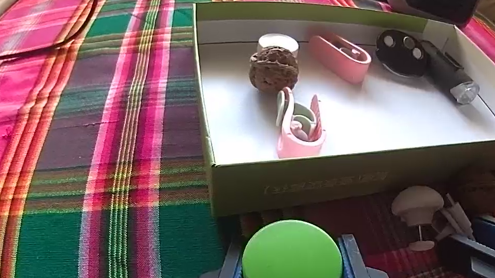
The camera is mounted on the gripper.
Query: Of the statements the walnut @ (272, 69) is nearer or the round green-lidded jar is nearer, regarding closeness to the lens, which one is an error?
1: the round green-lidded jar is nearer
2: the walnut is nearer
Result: 2
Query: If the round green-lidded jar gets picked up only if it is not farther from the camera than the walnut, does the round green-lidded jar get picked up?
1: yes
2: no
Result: 1
